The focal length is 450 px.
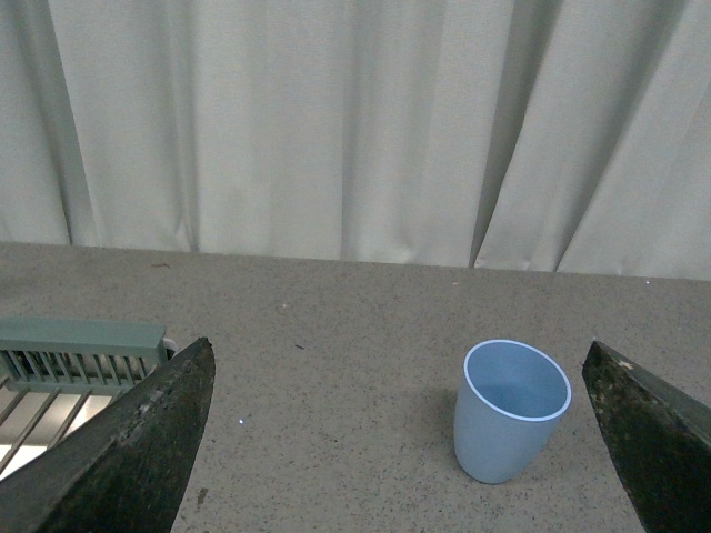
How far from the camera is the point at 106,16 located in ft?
1.558

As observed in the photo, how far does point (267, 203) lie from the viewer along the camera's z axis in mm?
592

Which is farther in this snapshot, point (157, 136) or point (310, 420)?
point (157, 136)

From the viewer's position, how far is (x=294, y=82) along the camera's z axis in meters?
0.504

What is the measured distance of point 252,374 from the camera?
0.454 m

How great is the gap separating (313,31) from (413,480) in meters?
0.457

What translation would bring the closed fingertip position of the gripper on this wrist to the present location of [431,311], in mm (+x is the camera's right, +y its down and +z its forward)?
(87, 30, 460)

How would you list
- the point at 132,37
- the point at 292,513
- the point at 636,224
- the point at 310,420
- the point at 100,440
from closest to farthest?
the point at 100,440 < the point at 292,513 < the point at 310,420 < the point at 132,37 < the point at 636,224

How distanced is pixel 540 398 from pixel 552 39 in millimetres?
377

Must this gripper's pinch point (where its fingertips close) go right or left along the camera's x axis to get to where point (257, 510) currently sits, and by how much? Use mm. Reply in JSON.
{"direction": "left", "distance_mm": 86}

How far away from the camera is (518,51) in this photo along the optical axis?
501 millimetres

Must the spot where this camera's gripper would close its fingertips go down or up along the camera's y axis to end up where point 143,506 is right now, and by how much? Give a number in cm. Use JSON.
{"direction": "down", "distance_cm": 2.1}

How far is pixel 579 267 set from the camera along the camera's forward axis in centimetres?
65.4

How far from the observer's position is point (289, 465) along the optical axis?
37.2 cm

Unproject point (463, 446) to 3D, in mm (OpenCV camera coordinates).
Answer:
(88, 141, 358)

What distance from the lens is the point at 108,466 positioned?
64 mm

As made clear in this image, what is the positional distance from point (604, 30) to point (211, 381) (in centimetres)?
56.7

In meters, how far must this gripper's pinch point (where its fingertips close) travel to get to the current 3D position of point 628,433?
0.047

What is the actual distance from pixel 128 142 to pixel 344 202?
0.283 metres

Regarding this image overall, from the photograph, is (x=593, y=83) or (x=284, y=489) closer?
(x=284, y=489)

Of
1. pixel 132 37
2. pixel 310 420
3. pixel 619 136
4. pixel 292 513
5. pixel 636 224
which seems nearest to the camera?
pixel 292 513

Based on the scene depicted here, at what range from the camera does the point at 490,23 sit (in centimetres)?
46.8

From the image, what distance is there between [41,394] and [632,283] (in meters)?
0.764

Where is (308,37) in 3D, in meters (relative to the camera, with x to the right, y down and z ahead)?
(-0.051, -0.257, 0.479)

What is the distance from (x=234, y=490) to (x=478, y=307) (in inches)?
14.34

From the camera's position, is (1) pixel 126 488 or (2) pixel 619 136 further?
(2) pixel 619 136

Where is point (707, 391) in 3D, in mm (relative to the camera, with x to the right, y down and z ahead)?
(381, 128, 476)
